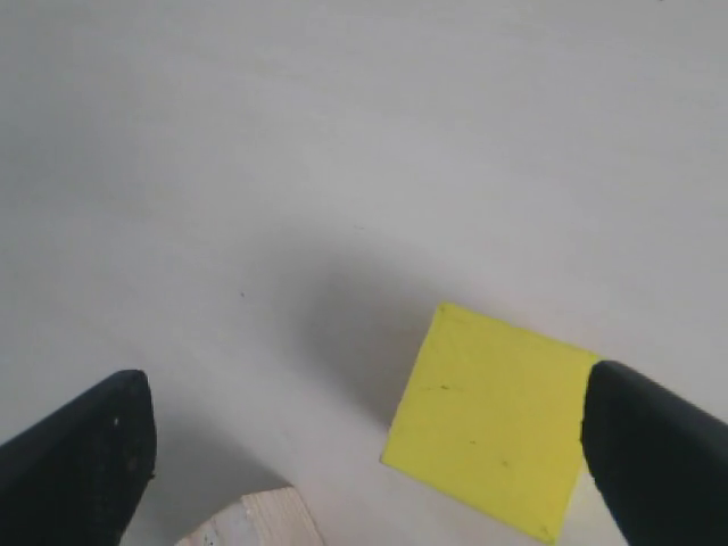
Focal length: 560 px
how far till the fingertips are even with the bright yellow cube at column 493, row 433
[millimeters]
49 mm

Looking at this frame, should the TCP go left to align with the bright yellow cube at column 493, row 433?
no

